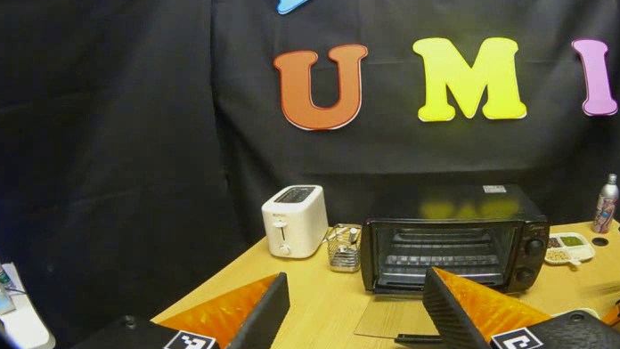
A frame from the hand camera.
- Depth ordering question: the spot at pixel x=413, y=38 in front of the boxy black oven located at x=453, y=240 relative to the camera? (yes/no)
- No
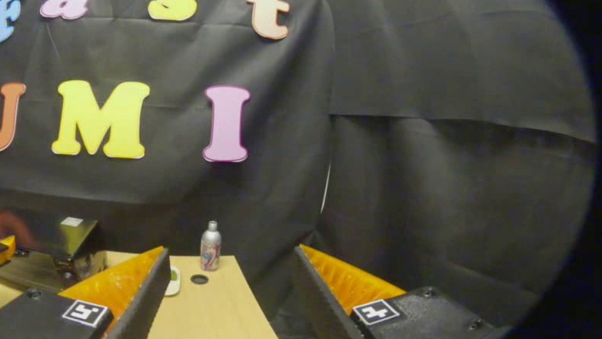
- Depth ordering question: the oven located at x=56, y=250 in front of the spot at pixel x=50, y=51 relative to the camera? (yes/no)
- Yes
